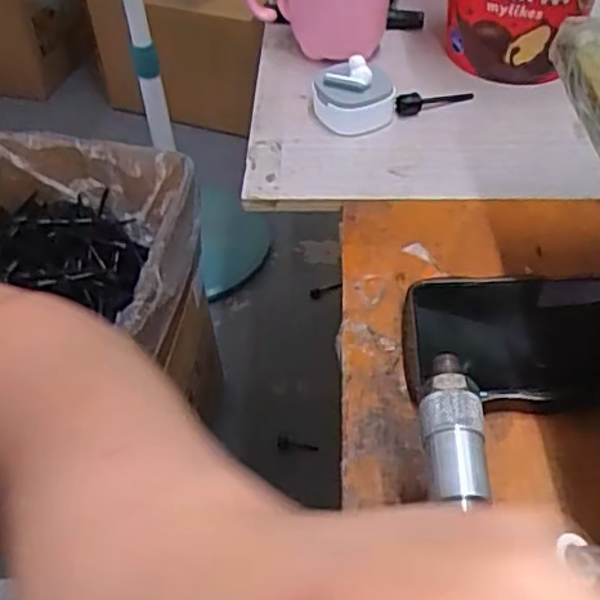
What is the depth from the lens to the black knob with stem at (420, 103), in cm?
54.5
